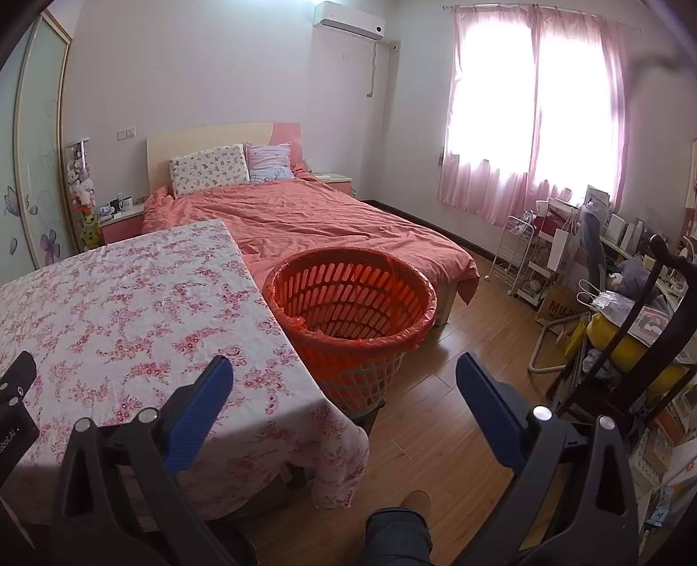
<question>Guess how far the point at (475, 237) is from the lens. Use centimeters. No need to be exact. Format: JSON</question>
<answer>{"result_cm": 246}</answer>
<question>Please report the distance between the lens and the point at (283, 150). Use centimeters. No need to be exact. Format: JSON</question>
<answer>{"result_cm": 231}</answer>
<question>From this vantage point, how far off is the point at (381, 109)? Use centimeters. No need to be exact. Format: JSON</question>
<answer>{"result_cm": 287}</answer>
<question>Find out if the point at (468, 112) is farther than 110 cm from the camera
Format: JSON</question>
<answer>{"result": true}</answer>
